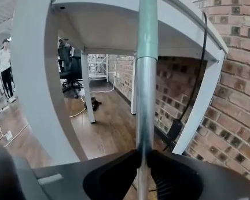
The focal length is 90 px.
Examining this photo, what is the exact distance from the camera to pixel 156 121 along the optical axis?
0.75 m

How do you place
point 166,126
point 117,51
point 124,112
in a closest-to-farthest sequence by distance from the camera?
point 166,126 → point 117,51 → point 124,112

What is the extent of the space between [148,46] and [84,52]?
30.55 inches

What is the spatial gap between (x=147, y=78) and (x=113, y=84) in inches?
82.61

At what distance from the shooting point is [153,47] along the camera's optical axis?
8.6 centimetres

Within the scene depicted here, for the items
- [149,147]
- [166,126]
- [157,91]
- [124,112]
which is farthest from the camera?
[124,112]

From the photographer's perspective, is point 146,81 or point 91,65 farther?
point 91,65

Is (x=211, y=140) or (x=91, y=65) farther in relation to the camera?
(x=91, y=65)

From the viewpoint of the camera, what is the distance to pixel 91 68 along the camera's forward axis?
2666 millimetres

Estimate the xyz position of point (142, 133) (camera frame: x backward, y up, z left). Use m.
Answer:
(-0.091, -0.038, -0.018)

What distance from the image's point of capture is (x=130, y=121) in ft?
3.20

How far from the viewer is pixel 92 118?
36.59 inches

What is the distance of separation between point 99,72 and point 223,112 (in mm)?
3299

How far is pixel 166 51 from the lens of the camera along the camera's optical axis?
432 mm

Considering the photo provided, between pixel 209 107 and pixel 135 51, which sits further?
pixel 135 51

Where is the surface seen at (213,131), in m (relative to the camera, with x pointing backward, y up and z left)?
(-0.282, -0.154, -0.445)

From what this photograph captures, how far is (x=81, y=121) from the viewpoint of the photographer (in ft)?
3.19

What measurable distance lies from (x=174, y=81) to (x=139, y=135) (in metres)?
0.56

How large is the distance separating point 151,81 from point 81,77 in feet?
6.25

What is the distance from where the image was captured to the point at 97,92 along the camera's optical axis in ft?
6.12

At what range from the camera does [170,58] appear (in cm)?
52.8

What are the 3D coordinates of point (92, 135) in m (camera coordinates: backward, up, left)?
(-0.780, -0.319, 0.315)

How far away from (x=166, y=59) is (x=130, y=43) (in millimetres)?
301
